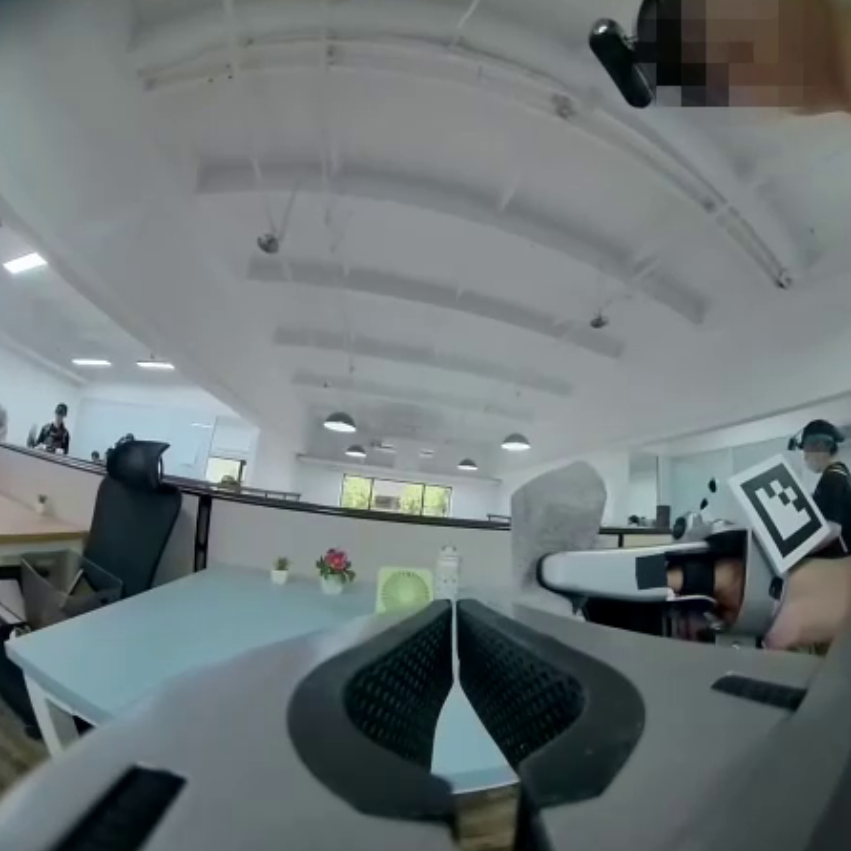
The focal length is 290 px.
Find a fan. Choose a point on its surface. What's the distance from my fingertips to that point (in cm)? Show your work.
Where the fingertips would meet: at (467, 592), depth ~ 11.0 cm
Fan: at (401, 590), depth ~ 63.0 cm
Ahead = object depth - fingertip depth = 63.0 - 11.0 = 52.0 cm
Right of the fingertips ~ -11.5 cm
Down from the fingertips ~ 25.0 cm
Total distance = sqrt(ahead**2 + right**2 + down**2) = sqrt(52.0**2 + (-11.5)**2 + 25.0**2) = 58.8 cm
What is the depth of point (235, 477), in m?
4.502
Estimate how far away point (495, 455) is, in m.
6.335
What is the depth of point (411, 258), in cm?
290.6
